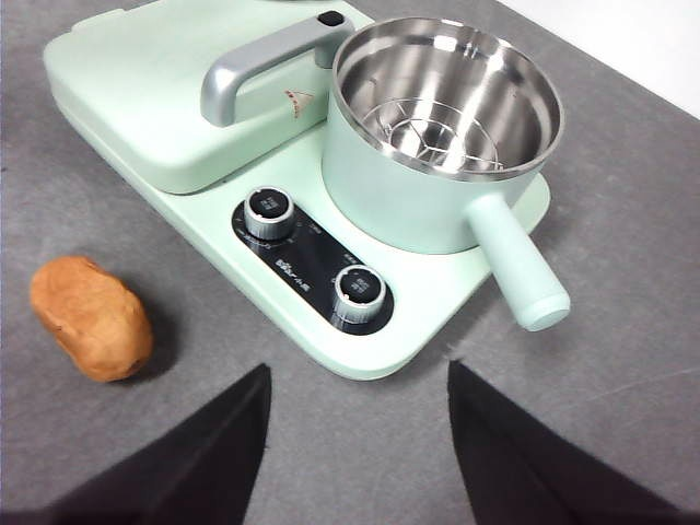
The approach-axis offset between the TCP and the lid at (x=127, y=70) is 11 in.
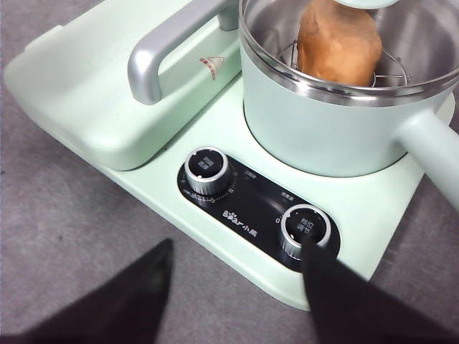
The approach-axis offset between the TCP and the orange-brown potato is 5 in.
